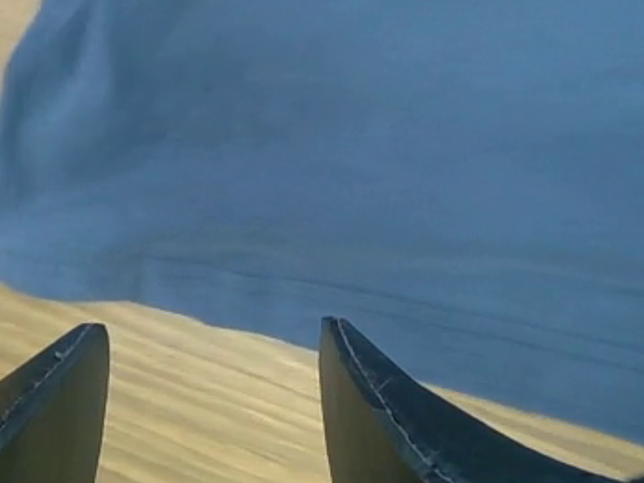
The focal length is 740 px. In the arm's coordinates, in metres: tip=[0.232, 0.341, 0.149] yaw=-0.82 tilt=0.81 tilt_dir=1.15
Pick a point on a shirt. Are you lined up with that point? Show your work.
Shirt: at (476, 36)
Where the gripper would land, going straight down: (353, 252)
Offset right in the image ~ 0.040 m
Offset up in the image ~ 0.071 m
Image right, in the arm's axes = (cos(yaw), sin(yaw)) = (cos(-0.82), sin(-0.82)) = (0.682, -0.731)
Image up, in the arm's axes = (-sin(yaw), cos(yaw)) = (0.731, 0.682)
Move = offset right * image right + offset up * image up = 0.040 * (0.682, -0.731) + 0.071 * (0.731, 0.682) = (0.079, 0.019) m
New position = tip + move = (0.232, 0.341) + (0.079, 0.019) = (0.311, 0.360) m
Distance to move = sqrt(0.079**2 + 0.019**2) = 0.081 m
Lined up (within 0.02 m)? 0.081 >= 0.02, so no
